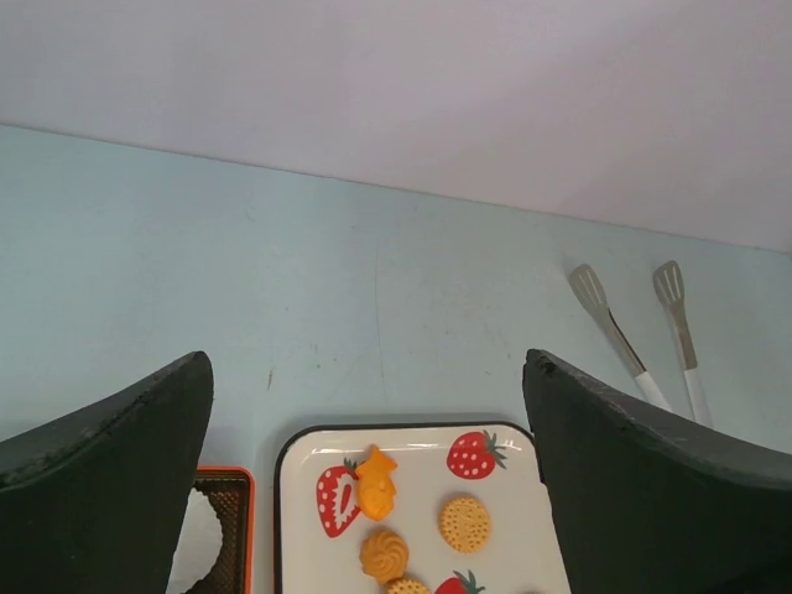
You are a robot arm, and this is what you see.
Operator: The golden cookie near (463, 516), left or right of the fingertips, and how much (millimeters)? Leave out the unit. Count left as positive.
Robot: -84
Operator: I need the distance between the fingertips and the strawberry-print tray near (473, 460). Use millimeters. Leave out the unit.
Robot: 408
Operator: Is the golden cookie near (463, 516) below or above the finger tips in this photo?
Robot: below
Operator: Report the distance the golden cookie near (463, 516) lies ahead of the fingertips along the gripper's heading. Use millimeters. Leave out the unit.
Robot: 72
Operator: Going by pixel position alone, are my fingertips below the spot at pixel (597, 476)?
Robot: no
